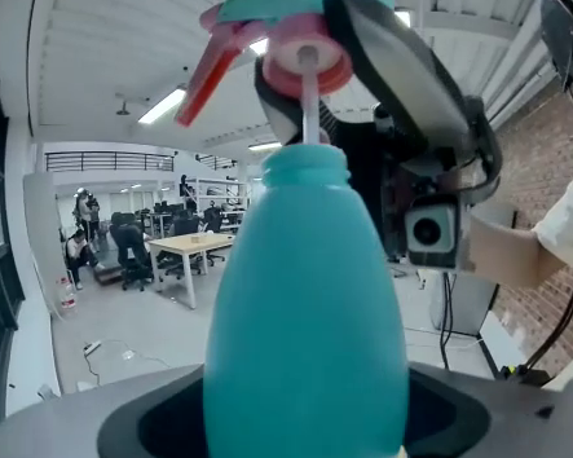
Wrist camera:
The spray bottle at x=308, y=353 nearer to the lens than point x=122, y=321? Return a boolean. true
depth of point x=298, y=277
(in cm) ~6.6 cm
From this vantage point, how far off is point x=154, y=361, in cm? ~129.5 cm
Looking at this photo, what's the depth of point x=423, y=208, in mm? ~111 mm
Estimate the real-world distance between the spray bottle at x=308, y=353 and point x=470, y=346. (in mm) ~2610 mm
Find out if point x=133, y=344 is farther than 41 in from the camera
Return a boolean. true
